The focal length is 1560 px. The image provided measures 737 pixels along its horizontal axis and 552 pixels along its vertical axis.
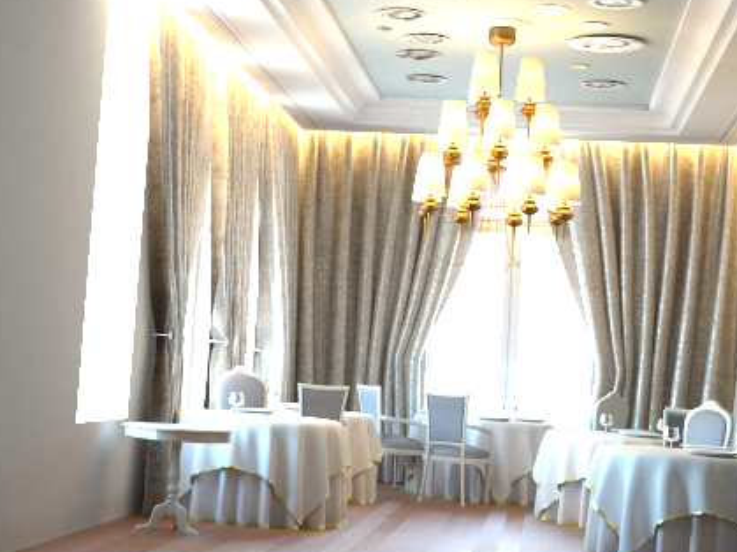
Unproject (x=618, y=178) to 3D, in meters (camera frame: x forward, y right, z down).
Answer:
(18.46, 2.86, -1.14)

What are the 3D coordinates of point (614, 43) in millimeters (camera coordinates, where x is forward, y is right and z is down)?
(14058, 2170, -2073)

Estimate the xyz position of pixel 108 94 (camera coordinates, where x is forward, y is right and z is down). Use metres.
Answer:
(12.39, -2.09, -1.46)

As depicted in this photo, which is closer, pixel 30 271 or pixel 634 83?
pixel 30 271

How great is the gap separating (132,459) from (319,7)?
4.05 meters

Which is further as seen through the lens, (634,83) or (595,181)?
(595,181)

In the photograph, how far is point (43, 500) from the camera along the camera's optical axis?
10.2 m

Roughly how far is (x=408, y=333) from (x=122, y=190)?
21.6 feet

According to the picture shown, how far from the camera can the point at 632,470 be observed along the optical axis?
38.7 ft

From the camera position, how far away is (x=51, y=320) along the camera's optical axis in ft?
33.3

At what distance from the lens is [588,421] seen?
18.0 metres

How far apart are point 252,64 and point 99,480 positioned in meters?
4.78

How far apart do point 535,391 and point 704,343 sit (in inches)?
274

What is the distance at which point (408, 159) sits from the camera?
18.7 meters

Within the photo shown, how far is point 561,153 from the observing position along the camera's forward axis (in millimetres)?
18374

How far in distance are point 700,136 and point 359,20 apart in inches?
212

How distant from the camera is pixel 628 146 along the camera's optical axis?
60.1 feet

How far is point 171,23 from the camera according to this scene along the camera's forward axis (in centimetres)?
1249

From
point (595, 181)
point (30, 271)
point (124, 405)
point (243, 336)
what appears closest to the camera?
point (30, 271)

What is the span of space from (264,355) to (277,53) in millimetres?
4530

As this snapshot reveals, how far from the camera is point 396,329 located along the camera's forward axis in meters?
18.3

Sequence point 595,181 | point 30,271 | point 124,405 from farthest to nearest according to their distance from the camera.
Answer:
1. point 595,181
2. point 124,405
3. point 30,271

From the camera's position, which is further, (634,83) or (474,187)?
(634,83)
